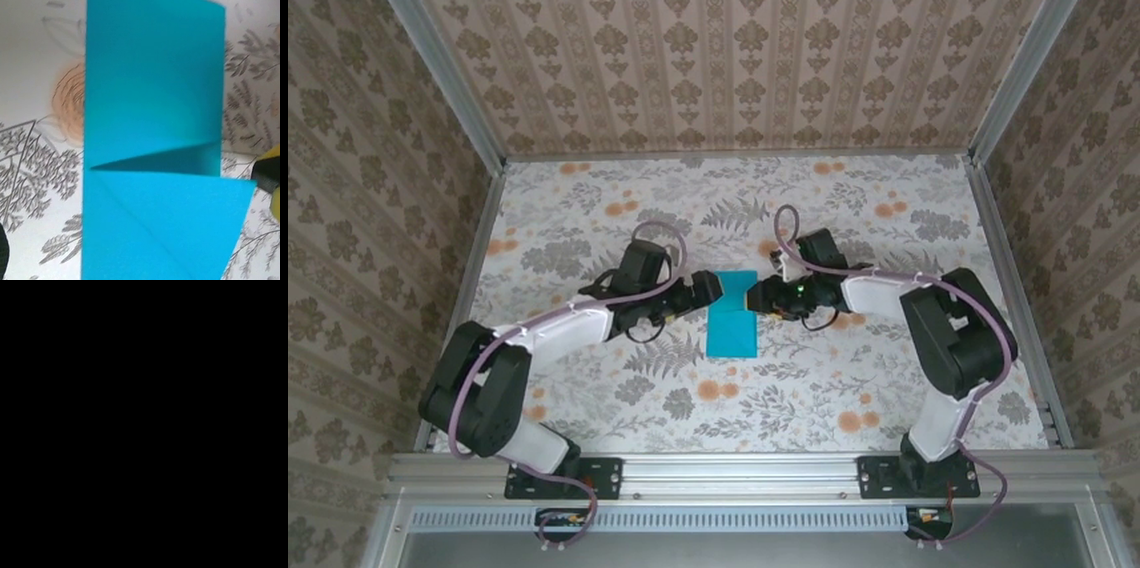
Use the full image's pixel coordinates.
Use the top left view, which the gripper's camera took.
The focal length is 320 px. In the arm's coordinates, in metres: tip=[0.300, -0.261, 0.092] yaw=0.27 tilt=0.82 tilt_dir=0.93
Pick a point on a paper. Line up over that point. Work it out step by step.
Paper: at (154, 75)
Spot straight below the gripper: (61, 193)
Offset right in the image ≈ 0.055 m
Offset up in the image ≈ 0.059 m
Image right, in the arm's axes = (cos(yaw), sin(yaw)) = (cos(0.27), sin(0.27)) = (0.964, 0.267)
Image up, in the arm's axes = (-sin(yaw), cos(yaw)) = (-0.267, 0.964)
Move = offset right × image right + offset up × image up = 0.055 × (0.964, 0.267) + 0.059 × (-0.267, 0.964) = (0.037, 0.072) m
Goal = tip + move = (0.300, -0.261) + (0.037, 0.072) = (0.337, -0.189) m
Length of the move = √(0.037² + 0.072²) = 0.081 m
Already lined up (within 0.02 m)? 0.081 ≥ 0.02, so no
